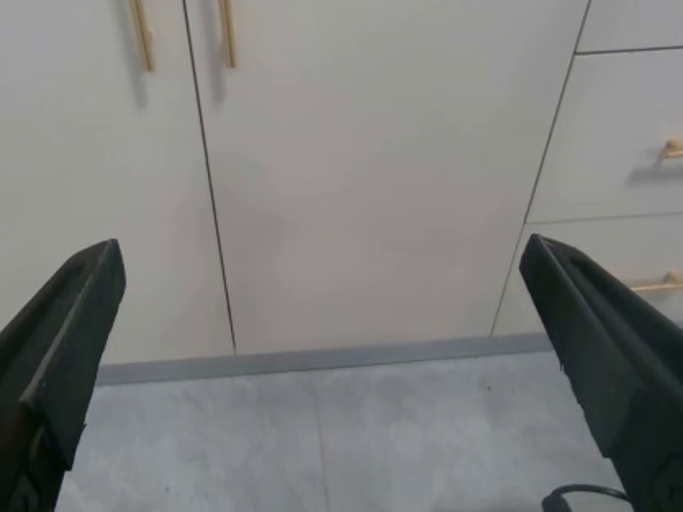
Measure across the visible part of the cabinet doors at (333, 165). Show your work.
Actual span ≈ 40.5 cm
Opposite edges: (212, 165), (538, 165)
Apparent span = 538 − 212 = 326 px
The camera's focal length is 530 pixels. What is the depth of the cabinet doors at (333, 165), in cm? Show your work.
Depth = focal length × actual span ÷ apparent span = 530 × 40.5 ÷ 326 = 65.8 cm
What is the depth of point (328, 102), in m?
0.59
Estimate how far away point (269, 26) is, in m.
0.53
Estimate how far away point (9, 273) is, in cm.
70.2
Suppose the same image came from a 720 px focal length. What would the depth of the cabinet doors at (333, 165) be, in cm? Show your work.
Depth = focal length × actual span ÷ apparent span = 720 × 40.5 ÷ 326 = 89.4 cm
